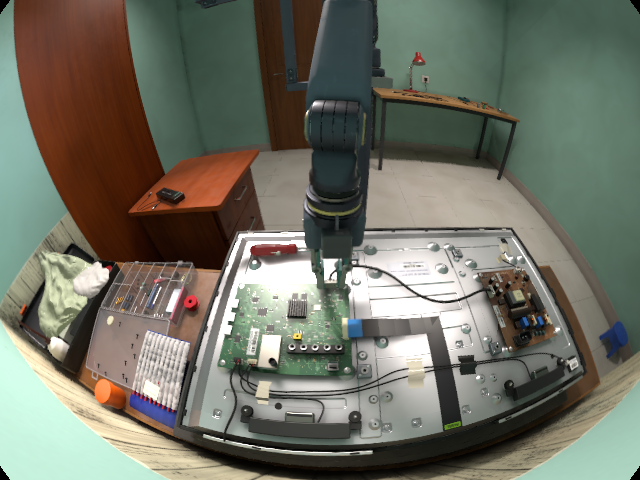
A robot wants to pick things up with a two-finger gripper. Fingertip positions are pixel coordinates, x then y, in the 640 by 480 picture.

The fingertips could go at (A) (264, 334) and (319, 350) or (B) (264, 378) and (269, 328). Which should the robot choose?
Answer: B

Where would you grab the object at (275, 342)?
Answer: [[247, 351], [287, 370]]

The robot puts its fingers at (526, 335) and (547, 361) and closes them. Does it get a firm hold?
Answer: No

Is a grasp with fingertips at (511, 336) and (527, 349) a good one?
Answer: Yes

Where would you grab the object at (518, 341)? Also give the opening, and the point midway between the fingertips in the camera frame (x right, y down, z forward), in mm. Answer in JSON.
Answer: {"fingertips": [[517, 329], [524, 350]], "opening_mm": 41, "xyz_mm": [324, 161, 258]}

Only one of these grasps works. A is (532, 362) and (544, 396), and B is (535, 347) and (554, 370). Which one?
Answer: A

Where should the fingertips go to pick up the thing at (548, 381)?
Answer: [[532, 365], [540, 396]]

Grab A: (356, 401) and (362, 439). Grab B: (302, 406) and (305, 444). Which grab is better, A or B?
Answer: B

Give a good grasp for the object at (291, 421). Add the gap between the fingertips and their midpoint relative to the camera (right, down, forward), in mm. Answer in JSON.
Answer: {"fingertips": [[299, 446], [301, 404]], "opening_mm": 56, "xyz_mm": [-24, 226, 225]}

